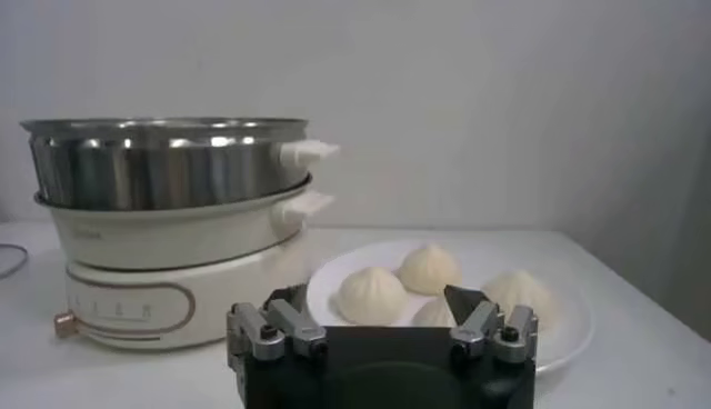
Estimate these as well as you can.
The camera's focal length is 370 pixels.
> What is the distance between the camera and the point at (332,60) (centimeters)?
About 67.2 centimetres.
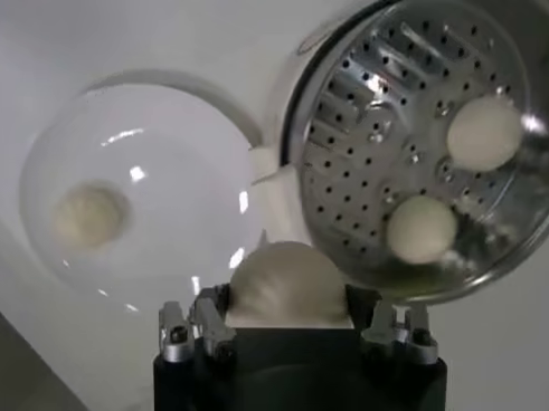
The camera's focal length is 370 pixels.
> What is the distance between the camera and the point at (237,135) (centimeters)?
About 47.3 centimetres.
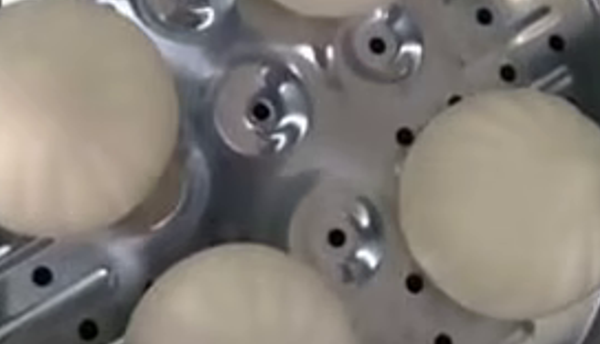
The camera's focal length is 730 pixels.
> What is the distance between the camera and the point at (373,25) (centimeters)?
About 27.5 centimetres.
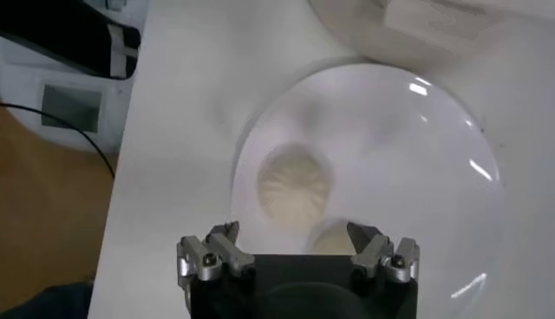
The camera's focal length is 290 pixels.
> What is the distance between the camera and the point at (66,171) (centimeters)?
About 102.6 centimetres.
